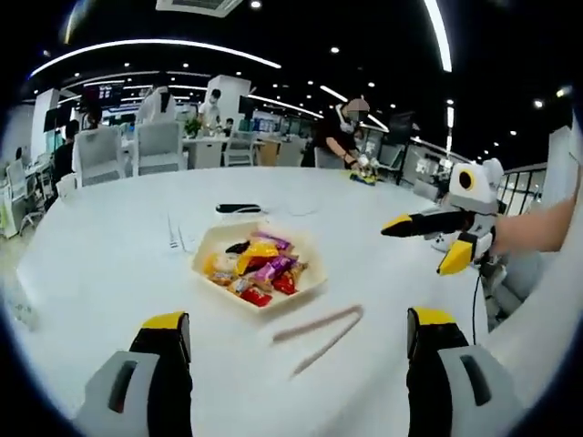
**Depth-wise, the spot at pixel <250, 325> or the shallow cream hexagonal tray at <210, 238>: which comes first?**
spot at pixel <250, 325>

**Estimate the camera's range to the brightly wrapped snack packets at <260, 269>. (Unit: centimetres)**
29.7

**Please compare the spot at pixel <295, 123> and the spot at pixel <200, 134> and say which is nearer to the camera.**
spot at pixel <200, 134>

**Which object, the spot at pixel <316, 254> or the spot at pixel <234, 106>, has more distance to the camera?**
spot at pixel <234, 106>

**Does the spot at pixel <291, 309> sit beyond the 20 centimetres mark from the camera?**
yes

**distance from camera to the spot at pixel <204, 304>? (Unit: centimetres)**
22.2

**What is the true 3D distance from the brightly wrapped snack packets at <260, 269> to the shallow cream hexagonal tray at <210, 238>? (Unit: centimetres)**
10.6

